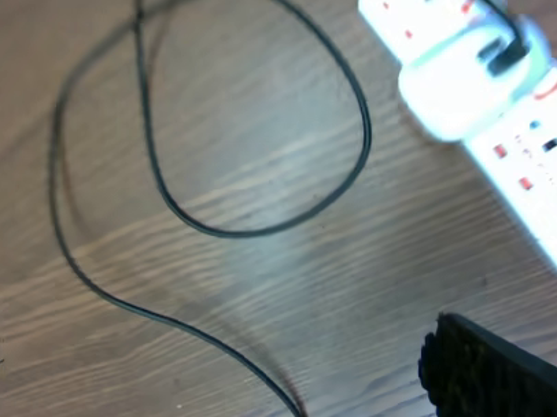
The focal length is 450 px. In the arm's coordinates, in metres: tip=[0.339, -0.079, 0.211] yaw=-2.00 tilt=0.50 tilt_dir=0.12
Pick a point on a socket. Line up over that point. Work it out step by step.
Socket: at (530, 161)
Spot straight below the gripper: (308, 219)
Gap right in the image ≈ 0.124 m
Gap up in the image ≈ 0.040 m
Image right, in the arm's axes = (cos(yaw), sin(yaw)) = (cos(-2.00), sin(-2.00)) = (-0.416, -0.909)
Image up, in the arm's axes = (-sin(yaw), cos(yaw)) = (0.909, -0.416)
Move = gap right × image right + gap up × image up = 0.124 × (-0.416, -0.909) + 0.040 × (0.909, -0.416) = (-0.015, -0.129) m
Target = tip + move = (0.339, -0.079) + (-0.015, -0.129) = (0.324, -0.208) m
Length of the move = √((-0.015)² + (-0.129)²) = 0.130 m
Lined up to begin with (within 0.02 m)? 0.130 ≥ 0.02, so no
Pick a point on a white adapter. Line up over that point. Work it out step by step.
White adapter: at (463, 82)
Spot straight below the gripper: (308, 219)
Gap right in the image ≈ 0.082 m
Gap up in the image ≈ 0.079 m
Image right, in the arm's axes = (cos(yaw), sin(yaw)) = (cos(-2.00), sin(-2.00)) = (-0.416, -0.909)
Image up, in the arm's axes = (-sin(yaw), cos(yaw)) = (0.909, -0.416)
Move = gap right × image right + gap up × image up = 0.082 × (-0.416, -0.909) + 0.079 × (0.909, -0.416) = (0.038, -0.107) m
Target = tip + move = (0.339, -0.079) + (0.038, -0.107) = (0.377, -0.186) m
Length of the move = √(0.038² + (-0.107)²) = 0.114 m
Lined up to begin with (within 0.02 m)? 0.114 ≥ 0.02, so no
